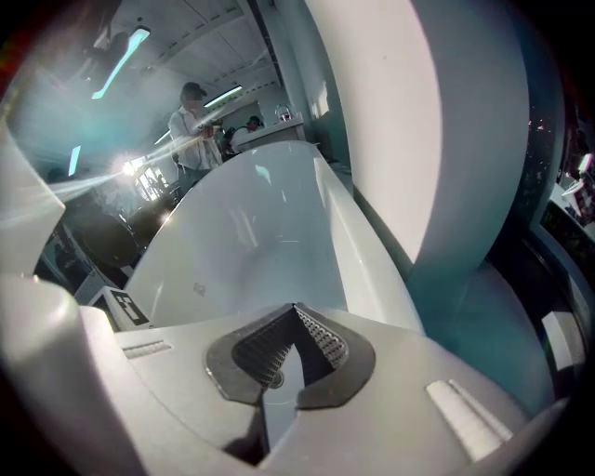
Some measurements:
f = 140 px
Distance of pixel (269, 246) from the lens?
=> Approximately 32.0 inches.
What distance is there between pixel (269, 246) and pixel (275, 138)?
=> That's roughly 30.5 inches.
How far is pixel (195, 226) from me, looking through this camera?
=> Close to 21.4 inches.
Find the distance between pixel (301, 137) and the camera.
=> Roughly 35.4 inches.
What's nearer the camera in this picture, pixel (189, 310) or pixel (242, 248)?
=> That's pixel (189, 310).
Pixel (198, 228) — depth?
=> Pixel (198, 228) sits about 21.8 inches away.
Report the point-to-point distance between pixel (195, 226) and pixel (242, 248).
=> Estimated: 11.1 inches.
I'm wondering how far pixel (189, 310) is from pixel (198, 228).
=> That's roughly 13.6 inches.
